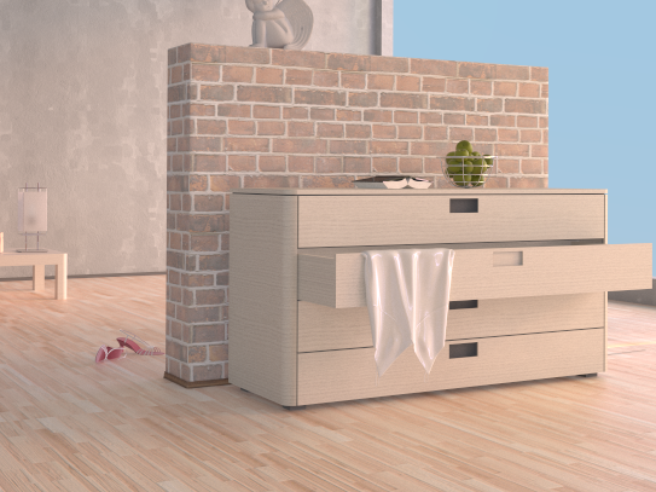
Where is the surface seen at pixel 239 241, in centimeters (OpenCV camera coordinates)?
(-26, -2, 321)

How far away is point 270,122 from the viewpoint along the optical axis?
3.39 meters

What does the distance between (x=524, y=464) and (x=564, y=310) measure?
1.05 metres

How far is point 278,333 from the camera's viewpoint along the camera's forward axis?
3.00 m

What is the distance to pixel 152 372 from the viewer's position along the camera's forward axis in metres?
3.56

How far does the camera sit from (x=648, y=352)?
404cm

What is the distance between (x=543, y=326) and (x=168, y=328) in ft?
3.89

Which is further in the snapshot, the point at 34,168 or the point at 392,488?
the point at 34,168

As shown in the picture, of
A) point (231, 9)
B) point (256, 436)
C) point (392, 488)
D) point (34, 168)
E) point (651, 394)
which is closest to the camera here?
point (392, 488)

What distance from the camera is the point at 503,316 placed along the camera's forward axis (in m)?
3.31

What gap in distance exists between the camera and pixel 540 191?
3352mm

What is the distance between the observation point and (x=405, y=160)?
3.64 meters

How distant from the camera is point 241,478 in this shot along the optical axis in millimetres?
2341

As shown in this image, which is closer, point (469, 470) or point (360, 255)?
point (469, 470)

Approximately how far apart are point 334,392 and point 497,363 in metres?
0.57

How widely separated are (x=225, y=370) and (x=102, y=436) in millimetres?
718

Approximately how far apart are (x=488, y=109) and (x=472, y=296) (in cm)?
104

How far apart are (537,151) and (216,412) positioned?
1638 millimetres

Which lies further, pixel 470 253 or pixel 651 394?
pixel 651 394

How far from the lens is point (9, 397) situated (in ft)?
10.4

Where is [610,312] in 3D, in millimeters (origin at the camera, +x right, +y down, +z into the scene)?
(1367, 319, 5220)

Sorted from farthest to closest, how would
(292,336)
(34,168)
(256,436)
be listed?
(34,168) → (292,336) → (256,436)

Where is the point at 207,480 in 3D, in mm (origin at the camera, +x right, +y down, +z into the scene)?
(-257, 496, 2321)
